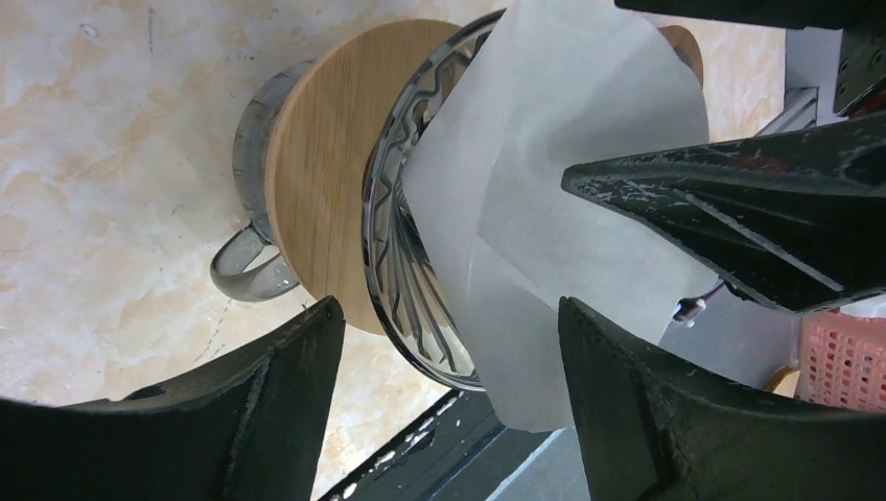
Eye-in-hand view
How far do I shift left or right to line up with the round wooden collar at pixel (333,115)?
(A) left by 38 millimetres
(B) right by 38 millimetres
A

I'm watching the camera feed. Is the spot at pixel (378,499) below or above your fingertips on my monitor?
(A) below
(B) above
A

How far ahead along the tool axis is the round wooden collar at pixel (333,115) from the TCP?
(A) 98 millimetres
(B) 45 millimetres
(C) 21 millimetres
B

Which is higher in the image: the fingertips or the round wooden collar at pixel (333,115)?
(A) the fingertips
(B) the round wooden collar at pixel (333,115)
B

